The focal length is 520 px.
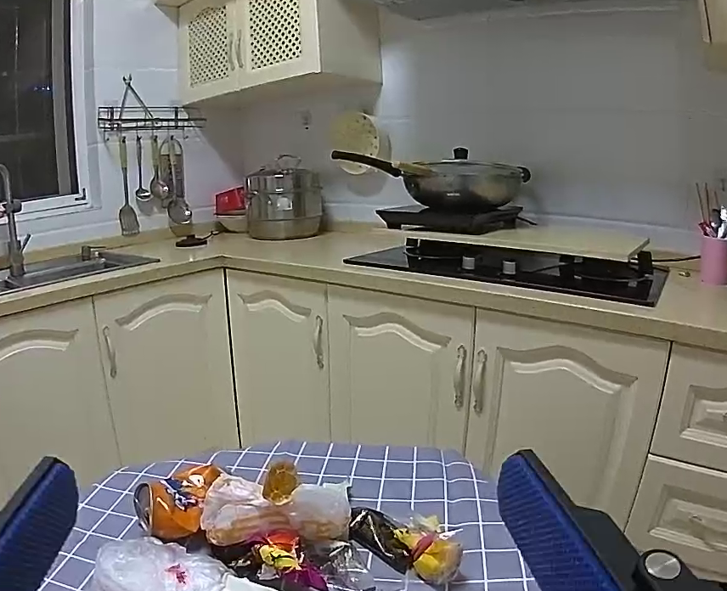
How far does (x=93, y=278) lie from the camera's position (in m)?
1.20

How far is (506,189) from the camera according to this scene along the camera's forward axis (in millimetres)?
1295

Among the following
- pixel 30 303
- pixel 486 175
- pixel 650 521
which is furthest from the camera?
pixel 486 175

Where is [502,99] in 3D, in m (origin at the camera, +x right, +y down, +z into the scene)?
(0.434, -0.589, 1.480)

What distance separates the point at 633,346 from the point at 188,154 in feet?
5.86

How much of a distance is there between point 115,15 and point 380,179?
1215 millimetres

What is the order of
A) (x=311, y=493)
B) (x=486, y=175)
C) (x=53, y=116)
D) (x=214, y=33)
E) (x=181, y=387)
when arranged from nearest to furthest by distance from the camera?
1. (x=311, y=493)
2. (x=486, y=175)
3. (x=181, y=387)
4. (x=53, y=116)
5. (x=214, y=33)

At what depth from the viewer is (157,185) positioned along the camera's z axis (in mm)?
1903

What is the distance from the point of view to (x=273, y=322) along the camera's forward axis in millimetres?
1440

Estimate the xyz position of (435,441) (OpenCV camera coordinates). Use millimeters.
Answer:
(171, 333, 1176)

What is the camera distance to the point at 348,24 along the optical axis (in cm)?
155.7

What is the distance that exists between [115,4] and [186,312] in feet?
4.21

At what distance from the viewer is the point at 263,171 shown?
1778 mm

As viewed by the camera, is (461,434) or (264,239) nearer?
(461,434)

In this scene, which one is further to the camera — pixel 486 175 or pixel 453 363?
pixel 486 175

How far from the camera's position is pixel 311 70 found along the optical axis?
4.927ft

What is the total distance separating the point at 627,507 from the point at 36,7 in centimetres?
234.9

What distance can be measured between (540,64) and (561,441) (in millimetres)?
1047

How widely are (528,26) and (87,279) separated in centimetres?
143.4

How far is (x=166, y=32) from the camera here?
1.84 meters

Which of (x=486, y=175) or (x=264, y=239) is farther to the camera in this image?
(x=264, y=239)

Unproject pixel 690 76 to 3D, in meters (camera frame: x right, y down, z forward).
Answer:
(0.892, -0.576, 1.112)

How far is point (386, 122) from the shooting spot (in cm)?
175.0
